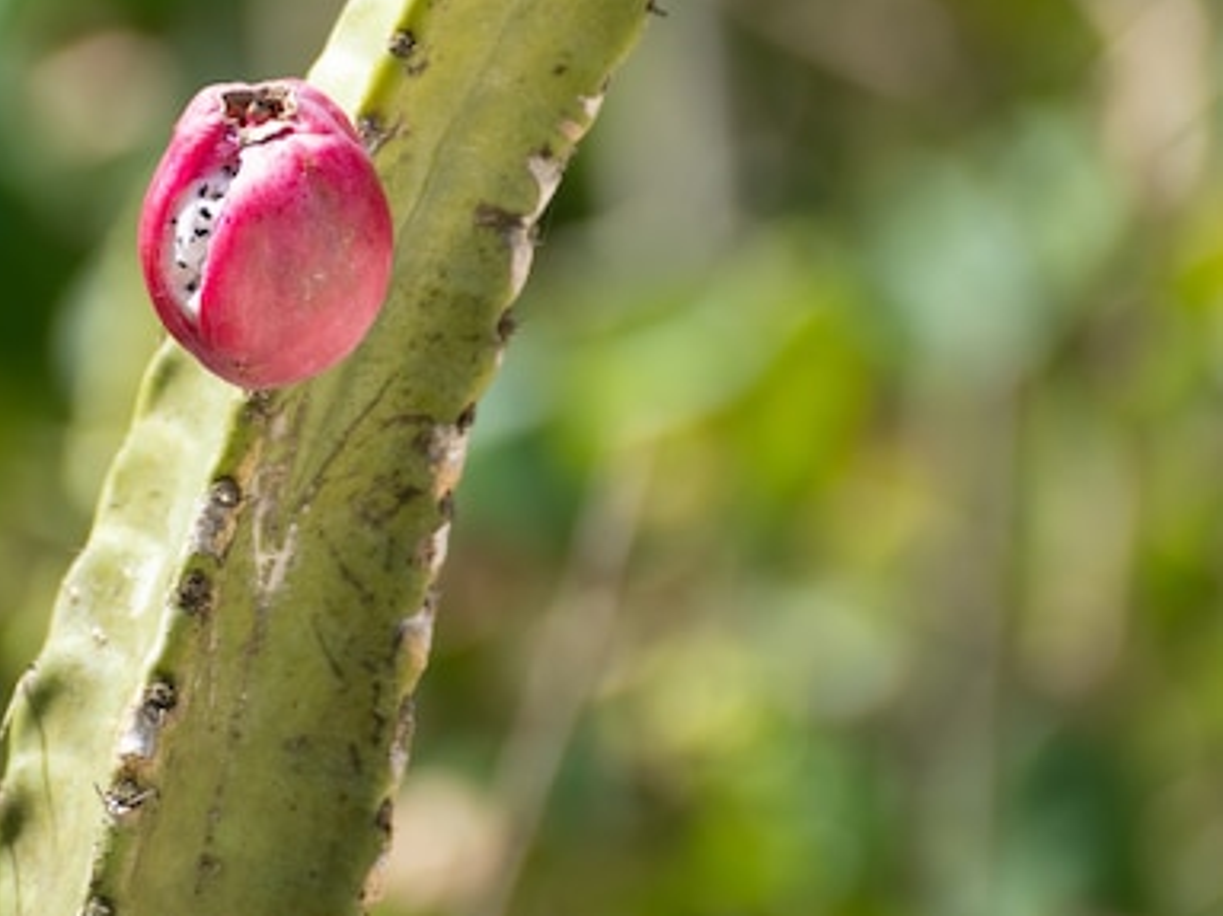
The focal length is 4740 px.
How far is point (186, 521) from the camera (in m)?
0.673
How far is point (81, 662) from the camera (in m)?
0.684
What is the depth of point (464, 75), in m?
0.674
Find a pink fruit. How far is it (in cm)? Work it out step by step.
Position in the image: (266, 234)
Endpoints: (260, 84), (273, 387)
Size in pixels = √((273 - 260)² + (387 - 84)²) = 303 px
Real size ≈ 4.1 cm
Distance = focal length × real size / size in pixels = 4740 × 4.1 / 303 = 64.1 cm
